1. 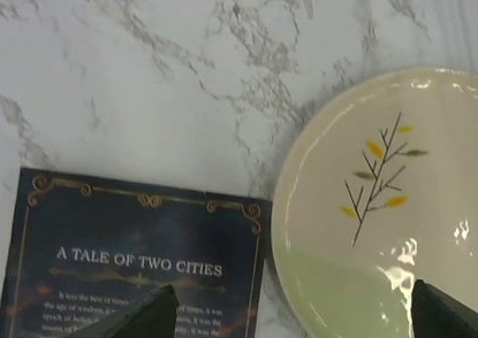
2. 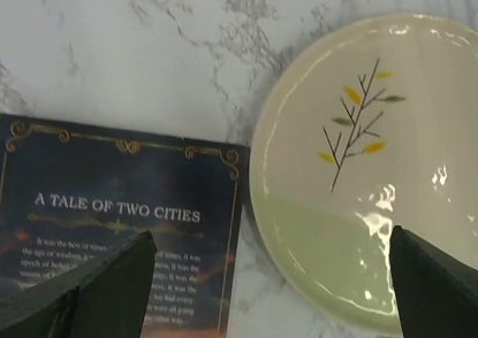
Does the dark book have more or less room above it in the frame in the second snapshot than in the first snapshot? less
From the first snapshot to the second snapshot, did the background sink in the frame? no
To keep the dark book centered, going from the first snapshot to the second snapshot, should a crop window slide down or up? up
